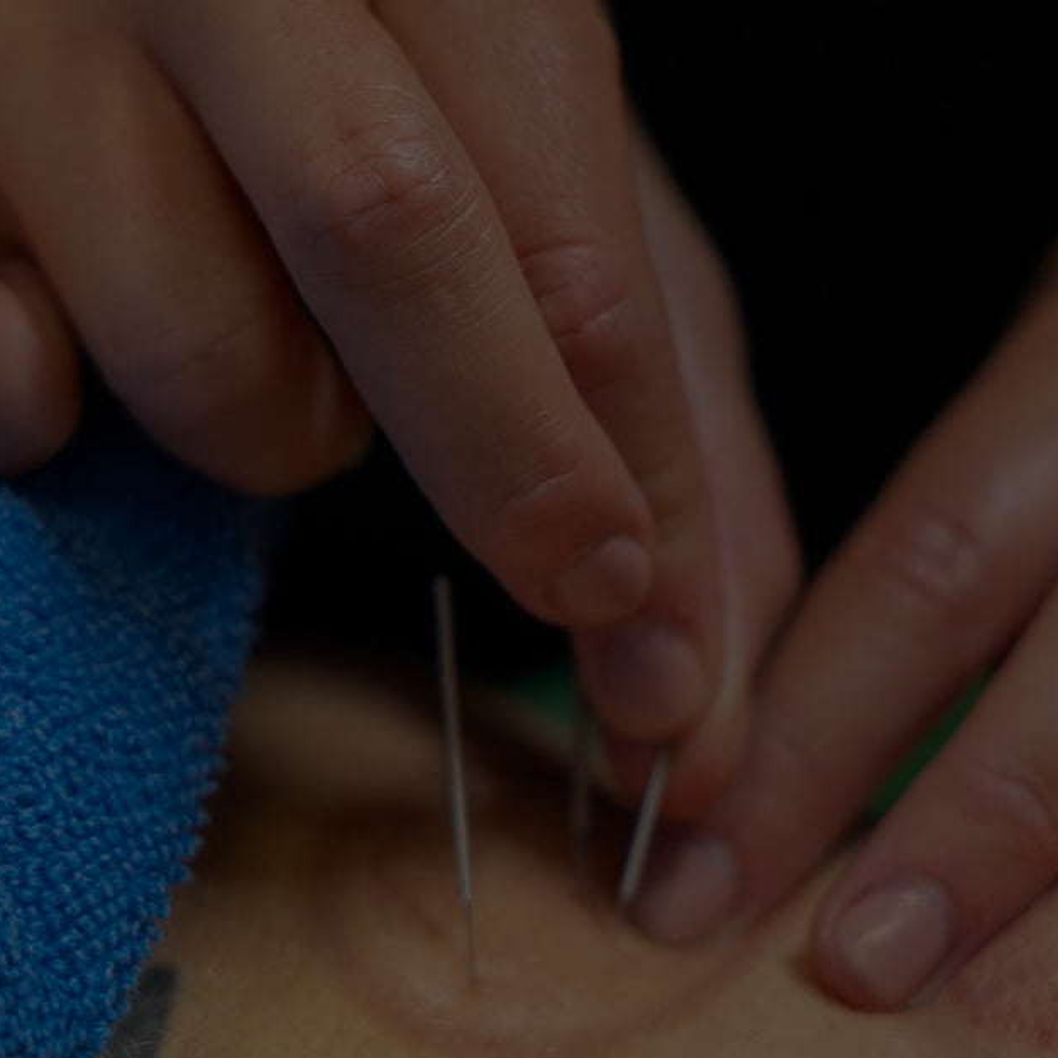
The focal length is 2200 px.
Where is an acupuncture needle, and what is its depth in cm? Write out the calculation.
Location: (456, 774)
Opposite edges: (440, 576), (476, 982)
Apparent span = √((476 − 440)² + (982 − 576)²) = 408 px
True span ≈ 3.9 cm
Distance = focal length × true span / apparent span = 2200 × 3.9 / 408 = 21.0 cm
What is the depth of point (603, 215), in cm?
18.8
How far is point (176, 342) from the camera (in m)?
0.182
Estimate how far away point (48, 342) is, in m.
0.186
